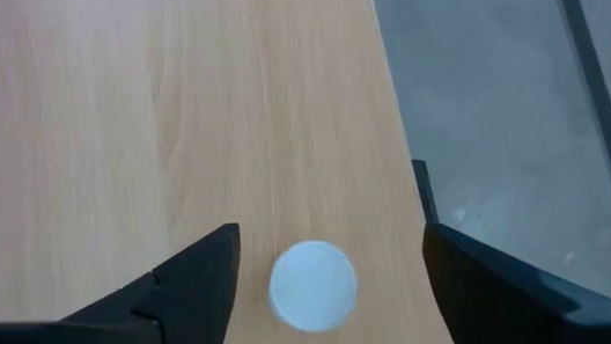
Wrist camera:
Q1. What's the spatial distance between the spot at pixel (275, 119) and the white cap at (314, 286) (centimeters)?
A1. around 9.6 centimeters

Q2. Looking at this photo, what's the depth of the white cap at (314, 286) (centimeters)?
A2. around 11.2 centimeters

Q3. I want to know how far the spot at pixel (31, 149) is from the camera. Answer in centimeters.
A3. around 17.3 centimeters

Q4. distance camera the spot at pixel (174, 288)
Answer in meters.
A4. around 0.067 meters

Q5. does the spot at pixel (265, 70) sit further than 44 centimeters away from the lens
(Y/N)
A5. N

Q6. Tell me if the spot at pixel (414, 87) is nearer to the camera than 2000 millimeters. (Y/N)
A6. Y

